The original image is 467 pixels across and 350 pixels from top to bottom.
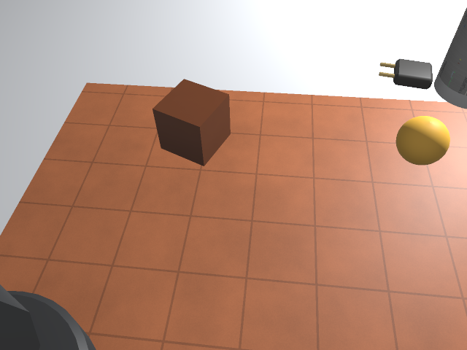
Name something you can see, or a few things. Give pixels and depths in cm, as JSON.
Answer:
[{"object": "ball", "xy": [422, 140], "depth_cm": 33.4}]

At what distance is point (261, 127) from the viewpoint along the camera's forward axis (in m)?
0.399

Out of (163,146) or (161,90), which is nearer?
(163,146)

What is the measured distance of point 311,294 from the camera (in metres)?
0.286

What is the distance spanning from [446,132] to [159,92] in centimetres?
28.2

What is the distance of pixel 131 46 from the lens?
50.3 cm

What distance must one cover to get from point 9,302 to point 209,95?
0.255m

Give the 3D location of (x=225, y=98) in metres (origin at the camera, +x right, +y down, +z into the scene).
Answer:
(-0.007, -0.067, 0.354)

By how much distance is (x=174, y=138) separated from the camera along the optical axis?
36.0 centimetres

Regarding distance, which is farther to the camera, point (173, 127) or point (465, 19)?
point (465, 19)

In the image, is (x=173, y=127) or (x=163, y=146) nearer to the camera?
(x=173, y=127)

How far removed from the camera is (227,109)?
14.39 inches

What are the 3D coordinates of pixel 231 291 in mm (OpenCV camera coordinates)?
(-1, 83, 289)

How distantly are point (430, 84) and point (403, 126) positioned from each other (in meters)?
0.112

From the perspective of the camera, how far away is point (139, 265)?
30.3 cm

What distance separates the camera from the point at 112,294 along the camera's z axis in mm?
288

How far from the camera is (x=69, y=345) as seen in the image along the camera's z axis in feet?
0.761

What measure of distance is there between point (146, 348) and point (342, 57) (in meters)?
0.381
